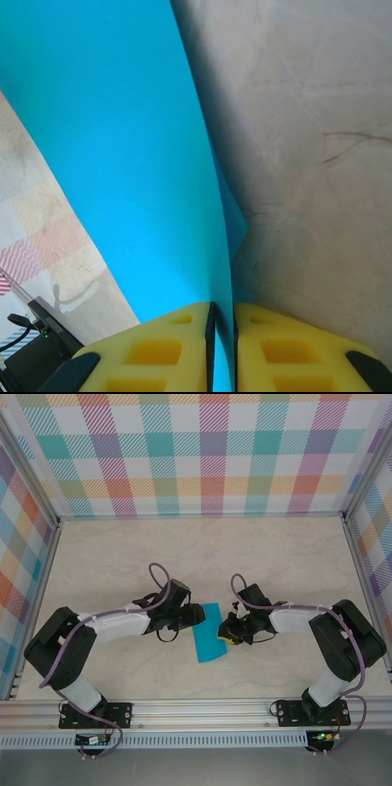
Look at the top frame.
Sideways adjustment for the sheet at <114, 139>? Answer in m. 0.031 left
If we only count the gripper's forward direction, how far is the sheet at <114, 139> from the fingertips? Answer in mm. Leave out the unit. 24
